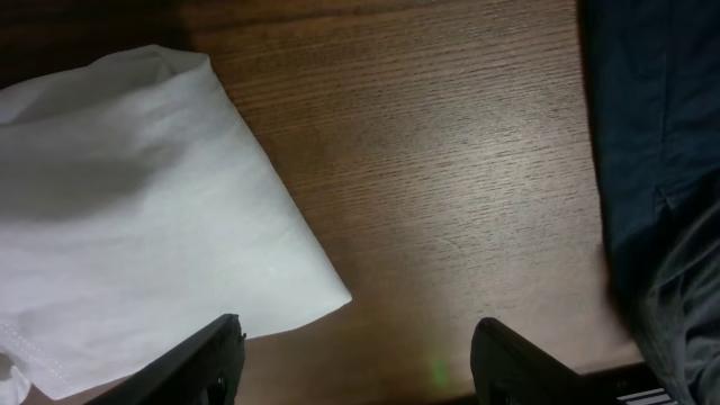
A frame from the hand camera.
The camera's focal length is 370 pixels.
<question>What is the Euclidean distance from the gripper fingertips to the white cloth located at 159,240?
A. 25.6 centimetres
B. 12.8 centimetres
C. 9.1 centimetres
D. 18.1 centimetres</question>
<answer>B</answer>
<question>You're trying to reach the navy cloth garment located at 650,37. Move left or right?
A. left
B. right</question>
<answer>B</answer>
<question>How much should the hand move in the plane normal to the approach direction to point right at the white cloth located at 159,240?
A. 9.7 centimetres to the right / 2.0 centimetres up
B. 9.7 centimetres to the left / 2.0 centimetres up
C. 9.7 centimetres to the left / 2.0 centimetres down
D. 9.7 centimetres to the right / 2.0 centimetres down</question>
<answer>C</answer>
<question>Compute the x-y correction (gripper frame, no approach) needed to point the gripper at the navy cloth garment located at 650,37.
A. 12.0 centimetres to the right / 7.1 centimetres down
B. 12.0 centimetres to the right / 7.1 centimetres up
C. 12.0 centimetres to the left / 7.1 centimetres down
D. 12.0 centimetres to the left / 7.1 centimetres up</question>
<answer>B</answer>
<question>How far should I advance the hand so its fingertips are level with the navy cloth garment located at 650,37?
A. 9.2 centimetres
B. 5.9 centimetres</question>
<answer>A</answer>
